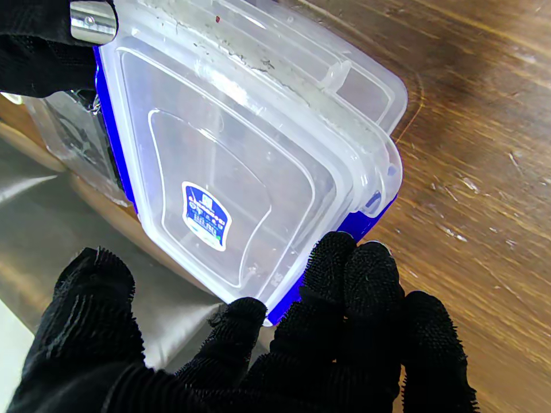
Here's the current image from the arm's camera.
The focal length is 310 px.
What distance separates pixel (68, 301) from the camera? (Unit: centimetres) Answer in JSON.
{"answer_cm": 7.8}
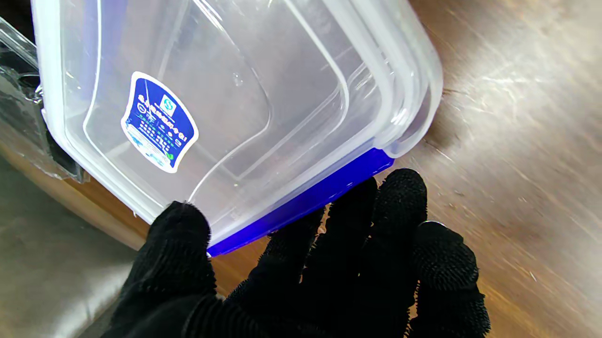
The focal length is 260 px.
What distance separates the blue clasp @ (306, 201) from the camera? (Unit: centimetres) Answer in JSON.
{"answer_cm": 12.2}
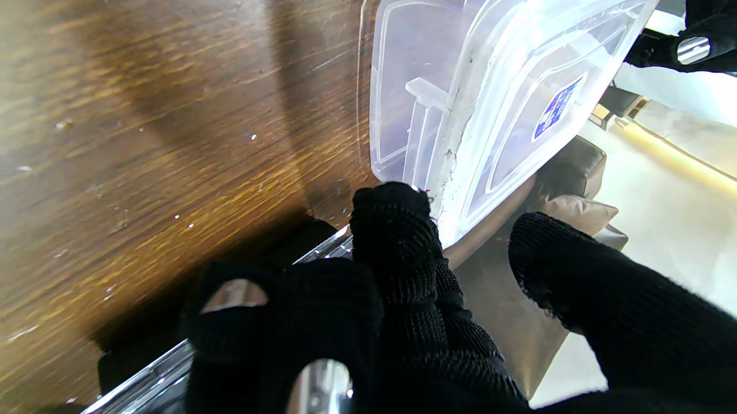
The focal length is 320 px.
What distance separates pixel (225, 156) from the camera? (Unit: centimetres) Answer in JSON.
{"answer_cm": 13.4}
